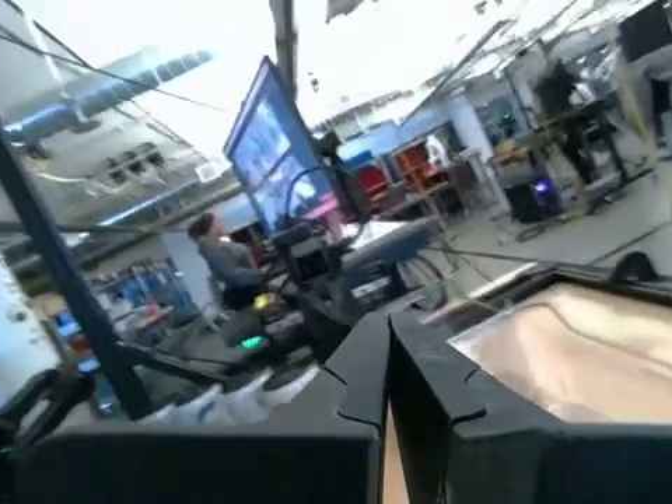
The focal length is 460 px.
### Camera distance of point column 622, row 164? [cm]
About 445.6cm.

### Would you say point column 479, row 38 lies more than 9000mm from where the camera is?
No

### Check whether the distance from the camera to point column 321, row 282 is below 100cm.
Yes

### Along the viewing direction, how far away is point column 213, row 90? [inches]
It's roughly 168.4in from the lens.

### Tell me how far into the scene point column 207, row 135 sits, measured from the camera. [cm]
That's 456.7cm.

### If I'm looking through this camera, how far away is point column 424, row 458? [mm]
Point column 424, row 458 sits about 73mm away.

